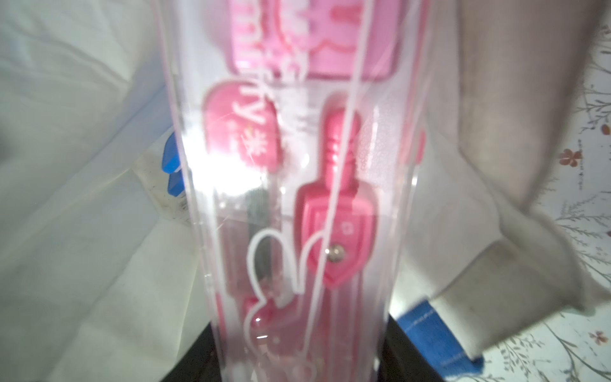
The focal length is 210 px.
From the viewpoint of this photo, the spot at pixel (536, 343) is 8 inches away.
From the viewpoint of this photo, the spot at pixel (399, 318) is 6 inches away.
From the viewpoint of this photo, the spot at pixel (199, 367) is 2 inches away.
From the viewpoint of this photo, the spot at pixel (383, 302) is 3 inches away.
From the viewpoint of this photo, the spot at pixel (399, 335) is 3 inches away.
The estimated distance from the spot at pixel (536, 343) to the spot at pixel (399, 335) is 9 inches.
